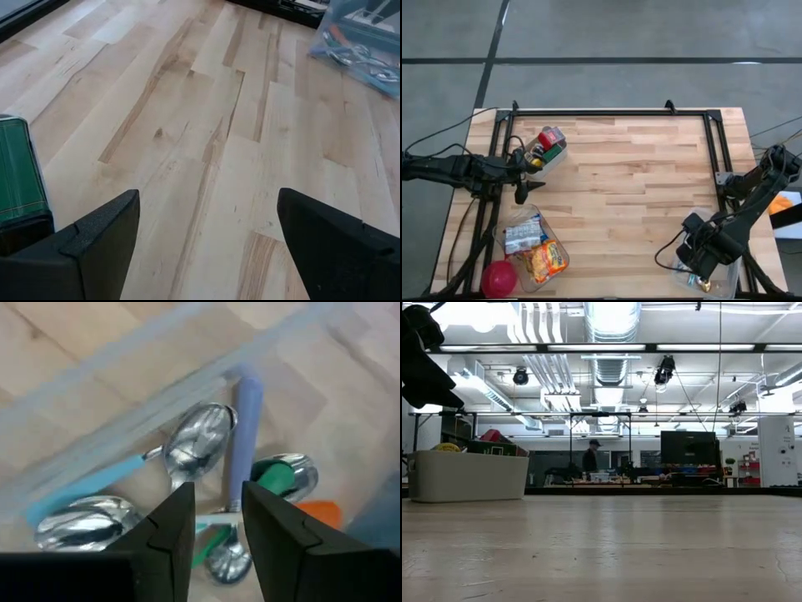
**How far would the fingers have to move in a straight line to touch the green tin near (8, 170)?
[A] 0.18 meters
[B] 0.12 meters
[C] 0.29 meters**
[B] 0.12 meters

